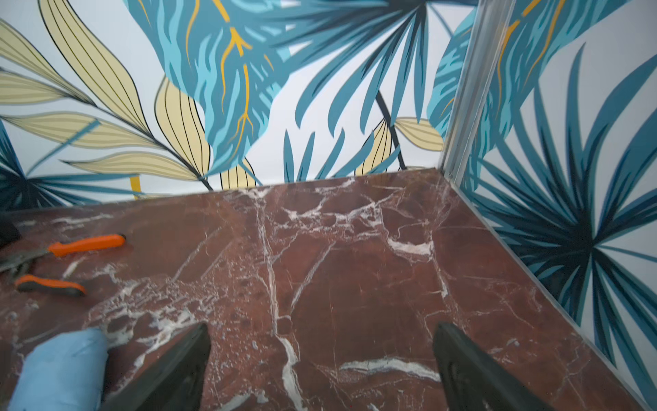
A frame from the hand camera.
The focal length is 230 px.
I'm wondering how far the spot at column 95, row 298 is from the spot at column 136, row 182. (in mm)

261

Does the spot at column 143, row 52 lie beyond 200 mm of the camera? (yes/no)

Yes

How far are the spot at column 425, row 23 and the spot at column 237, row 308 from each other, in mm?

491

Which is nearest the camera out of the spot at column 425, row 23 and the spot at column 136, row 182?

spot at column 425, row 23

